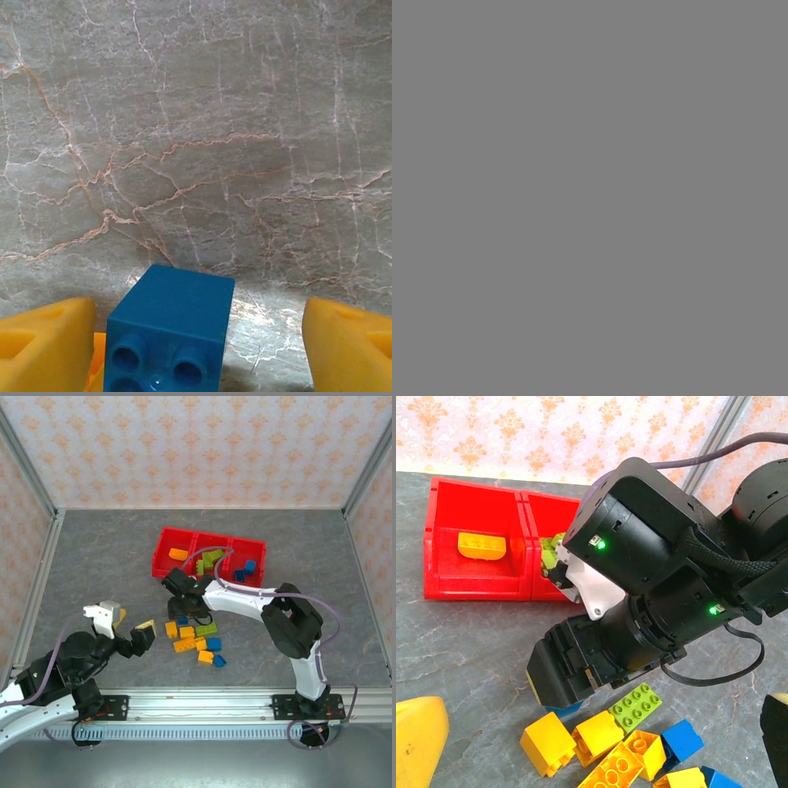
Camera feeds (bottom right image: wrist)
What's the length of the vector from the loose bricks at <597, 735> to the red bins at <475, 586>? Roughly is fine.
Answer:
Best guess: 215 mm.
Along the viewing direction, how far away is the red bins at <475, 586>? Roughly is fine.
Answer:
378 mm or so.
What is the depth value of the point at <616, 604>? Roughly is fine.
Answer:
262 mm from the camera.
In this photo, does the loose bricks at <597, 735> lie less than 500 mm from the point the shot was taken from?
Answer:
yes
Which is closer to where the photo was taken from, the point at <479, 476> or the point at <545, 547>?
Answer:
The point at <545, 547>, it seems.
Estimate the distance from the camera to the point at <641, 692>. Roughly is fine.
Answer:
It's about 367 mm away.
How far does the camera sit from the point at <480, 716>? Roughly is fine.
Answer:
Close to 312 mm.
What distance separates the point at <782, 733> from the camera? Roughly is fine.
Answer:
Maybe 81 mm.
